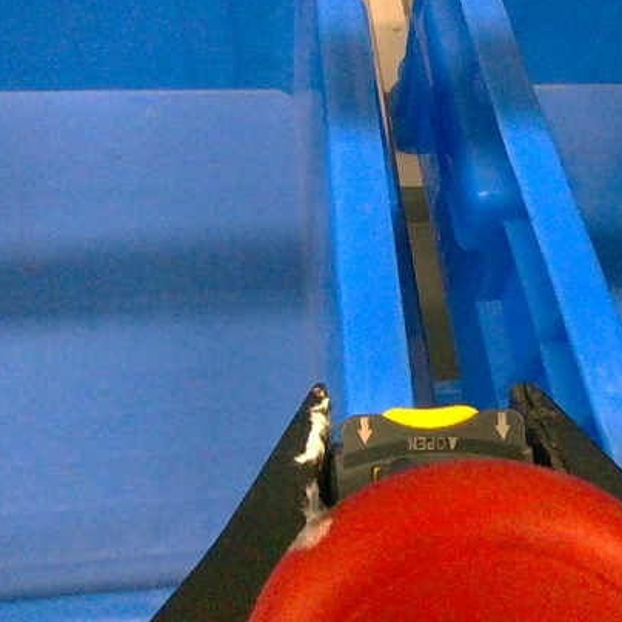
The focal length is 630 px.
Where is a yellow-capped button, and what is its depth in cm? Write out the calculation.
Pixel: (436, 418)
Edges: (388, 420), (475, 415)
Apparent size = sqrt((475 - 388)^2 + (420 - 415)^2) = 87 px
True size: about 1.2 cm
Depth = focal length * true size / apparent size = 630 * 1.2 / 87 = 8.7 cm
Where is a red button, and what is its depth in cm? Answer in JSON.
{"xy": [481, 538], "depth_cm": 6.0}
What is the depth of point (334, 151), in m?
0.174
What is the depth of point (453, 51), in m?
0.212
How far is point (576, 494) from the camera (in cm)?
6.5
